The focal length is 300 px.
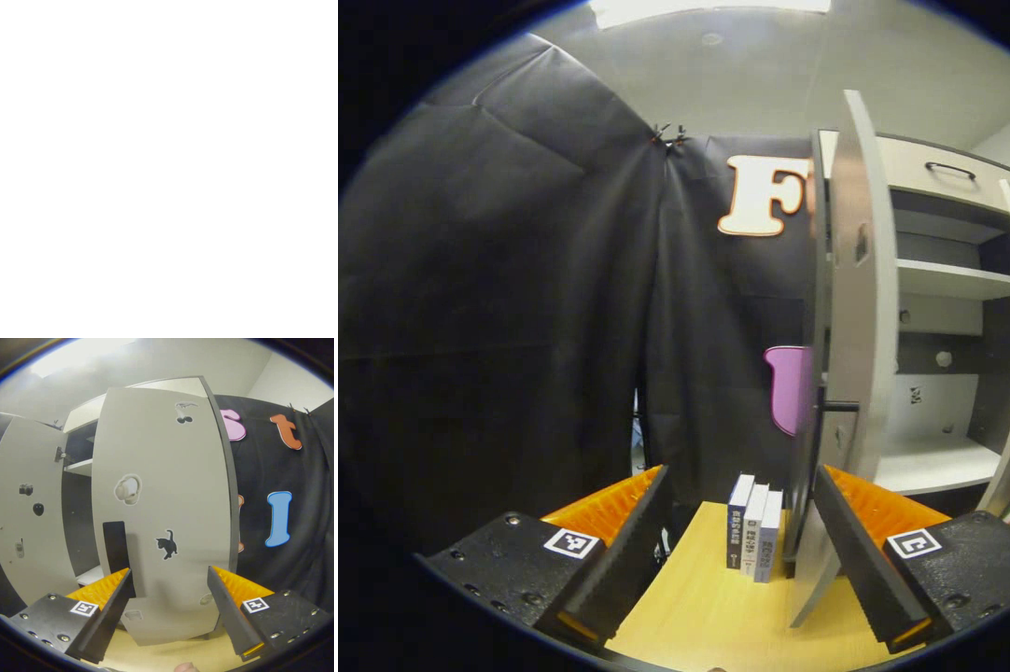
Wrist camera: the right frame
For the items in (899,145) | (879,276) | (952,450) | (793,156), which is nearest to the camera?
(879,276)

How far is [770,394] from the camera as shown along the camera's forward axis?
2.418 ft

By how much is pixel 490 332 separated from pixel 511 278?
3.69 inches

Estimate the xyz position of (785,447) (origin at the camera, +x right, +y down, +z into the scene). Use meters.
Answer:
(0.292, 0.352, 0.724)

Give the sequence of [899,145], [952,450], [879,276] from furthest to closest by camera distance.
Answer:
[952,450] → [899,145] → [879,276]

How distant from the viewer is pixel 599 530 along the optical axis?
0.09 m

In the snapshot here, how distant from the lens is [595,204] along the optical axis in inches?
21.13

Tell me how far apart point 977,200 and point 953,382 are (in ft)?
1.67

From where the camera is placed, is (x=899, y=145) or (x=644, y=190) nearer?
(x=899, y=145)

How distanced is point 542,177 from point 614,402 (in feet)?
1.71

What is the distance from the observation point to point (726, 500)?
0.78 meters

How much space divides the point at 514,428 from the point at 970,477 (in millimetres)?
820

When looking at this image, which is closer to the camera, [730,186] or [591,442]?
[591,442]

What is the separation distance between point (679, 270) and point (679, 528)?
35.40 inches

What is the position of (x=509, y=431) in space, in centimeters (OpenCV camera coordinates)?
(-26.4, 15.9, 39.0)

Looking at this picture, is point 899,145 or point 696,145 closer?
point 899,145

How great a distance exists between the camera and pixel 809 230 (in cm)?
67.7

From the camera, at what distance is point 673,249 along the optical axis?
30.70 inches

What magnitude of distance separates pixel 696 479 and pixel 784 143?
3.952ft

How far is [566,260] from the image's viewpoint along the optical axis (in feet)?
1.60

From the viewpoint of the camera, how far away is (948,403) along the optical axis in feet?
1.61

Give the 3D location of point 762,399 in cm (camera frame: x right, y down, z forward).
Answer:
(22.8, 19.0, 74.4)

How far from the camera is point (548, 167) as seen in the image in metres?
0.41
